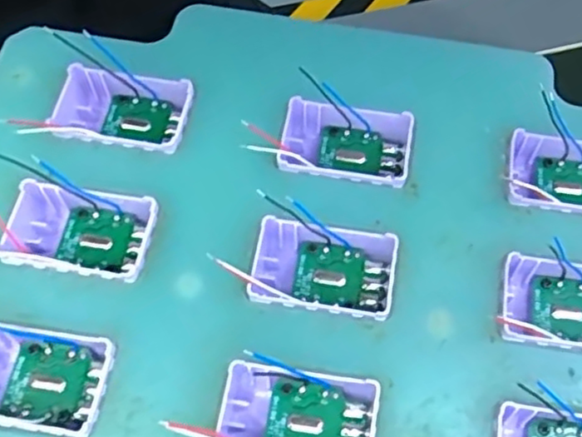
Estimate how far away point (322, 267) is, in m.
0.140
